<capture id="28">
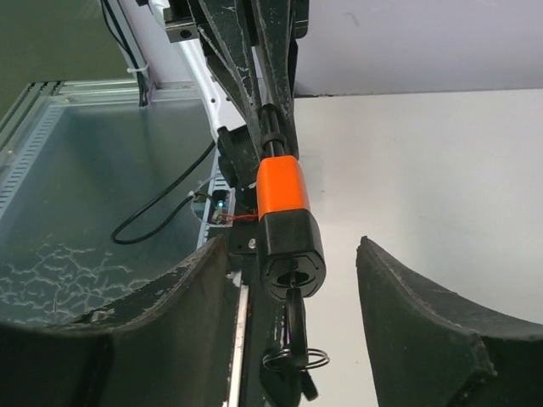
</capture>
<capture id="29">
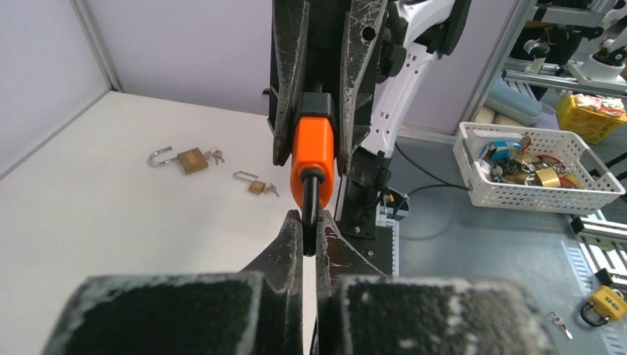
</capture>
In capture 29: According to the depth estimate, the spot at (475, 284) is thirty-four millimetres from the camera.
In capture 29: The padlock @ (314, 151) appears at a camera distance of one hundred thirty-three millimetres.
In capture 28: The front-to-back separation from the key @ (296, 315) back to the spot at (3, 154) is five hundred eighty-six millimetres.
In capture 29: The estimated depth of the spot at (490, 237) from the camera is six hundred forty millimetres.
